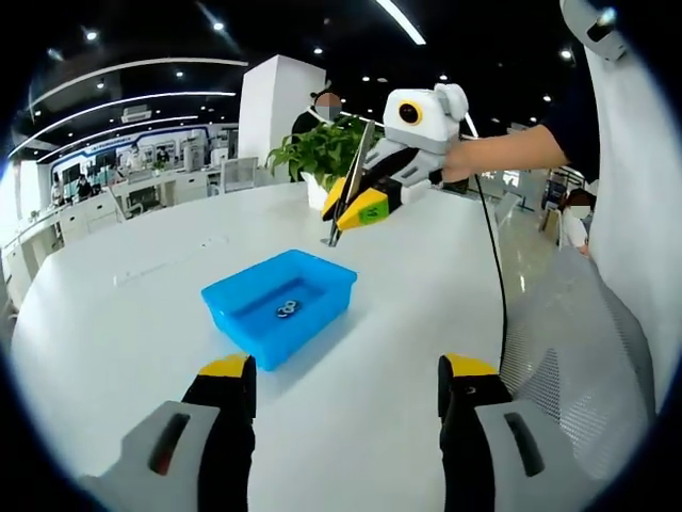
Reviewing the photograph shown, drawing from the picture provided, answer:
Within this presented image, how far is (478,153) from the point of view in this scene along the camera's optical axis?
232 millimetres

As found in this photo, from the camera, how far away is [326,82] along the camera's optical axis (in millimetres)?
3110

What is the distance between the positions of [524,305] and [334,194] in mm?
341

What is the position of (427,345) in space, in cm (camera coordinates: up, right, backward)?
(-10.7, 10.2, -25.1)

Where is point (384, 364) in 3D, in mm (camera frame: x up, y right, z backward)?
(-116, 42, -225)

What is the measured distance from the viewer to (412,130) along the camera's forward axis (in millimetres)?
198

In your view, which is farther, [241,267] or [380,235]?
[380,235]

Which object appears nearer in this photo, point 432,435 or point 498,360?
point 432,435

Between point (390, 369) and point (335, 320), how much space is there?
0.099 metres

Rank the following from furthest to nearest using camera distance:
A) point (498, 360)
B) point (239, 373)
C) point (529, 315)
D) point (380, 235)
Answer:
point (380, 235) > point (529, 315) > point (498, 360) > point (239, 373)

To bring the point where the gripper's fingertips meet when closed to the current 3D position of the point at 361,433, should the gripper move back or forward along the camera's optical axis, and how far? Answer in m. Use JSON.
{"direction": "forward", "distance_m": 0.035}

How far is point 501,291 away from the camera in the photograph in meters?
0.365

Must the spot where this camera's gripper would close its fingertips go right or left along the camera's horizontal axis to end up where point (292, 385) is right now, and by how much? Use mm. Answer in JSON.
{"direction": "left", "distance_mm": 55}

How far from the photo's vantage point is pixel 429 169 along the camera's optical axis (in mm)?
199

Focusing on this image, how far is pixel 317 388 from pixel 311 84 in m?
3.926

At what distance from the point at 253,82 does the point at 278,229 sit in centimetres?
358.4

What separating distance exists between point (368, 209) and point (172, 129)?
655.4 centimetres

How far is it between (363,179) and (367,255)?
0.264 metres

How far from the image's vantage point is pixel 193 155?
2454 millimetres

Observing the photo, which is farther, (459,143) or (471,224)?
(471,224)

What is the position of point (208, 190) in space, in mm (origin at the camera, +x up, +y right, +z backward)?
(800, -1617, -2223)

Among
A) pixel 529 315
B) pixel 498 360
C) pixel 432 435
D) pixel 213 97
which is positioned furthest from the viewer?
pixel 213 97

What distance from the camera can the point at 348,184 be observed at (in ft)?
0.672

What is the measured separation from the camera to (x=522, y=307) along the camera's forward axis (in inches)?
11.00

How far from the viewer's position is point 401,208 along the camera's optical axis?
0.897m

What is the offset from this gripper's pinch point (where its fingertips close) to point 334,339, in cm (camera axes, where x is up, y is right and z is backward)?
(-3.8, -1.7, -13.9)

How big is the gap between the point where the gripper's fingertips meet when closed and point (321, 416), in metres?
0.098
